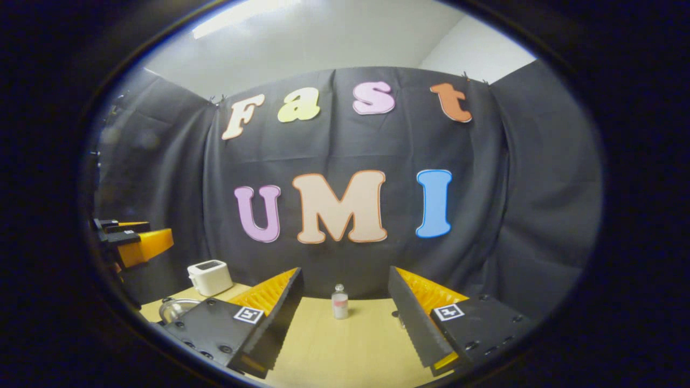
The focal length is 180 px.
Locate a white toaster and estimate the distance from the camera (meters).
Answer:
[210,276], 0.560 meters

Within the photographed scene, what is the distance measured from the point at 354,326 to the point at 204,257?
948 mm

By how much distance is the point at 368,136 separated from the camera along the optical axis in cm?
66.5

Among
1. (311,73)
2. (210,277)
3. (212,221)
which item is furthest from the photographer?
(212,221)

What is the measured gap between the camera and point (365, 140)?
2.190 ft

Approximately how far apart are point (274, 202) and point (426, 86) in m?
0.972

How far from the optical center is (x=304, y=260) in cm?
71.8

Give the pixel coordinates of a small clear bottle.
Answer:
[339, 302]

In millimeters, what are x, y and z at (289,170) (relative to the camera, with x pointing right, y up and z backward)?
(-238, 135, -710)

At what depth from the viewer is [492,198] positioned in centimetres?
57.2

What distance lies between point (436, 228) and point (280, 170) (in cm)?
71.5

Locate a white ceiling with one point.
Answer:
[333,37]

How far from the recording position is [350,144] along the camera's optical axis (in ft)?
2.220

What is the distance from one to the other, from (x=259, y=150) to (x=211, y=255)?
0.770 meters

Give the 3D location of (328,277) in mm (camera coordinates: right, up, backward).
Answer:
(-78, -402, -707)

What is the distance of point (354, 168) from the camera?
675 mm

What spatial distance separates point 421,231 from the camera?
2.105ft

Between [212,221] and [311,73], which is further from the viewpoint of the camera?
[212,221]

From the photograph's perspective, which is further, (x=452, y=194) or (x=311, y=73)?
(x=311, y=73)

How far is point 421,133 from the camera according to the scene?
24.86 inches
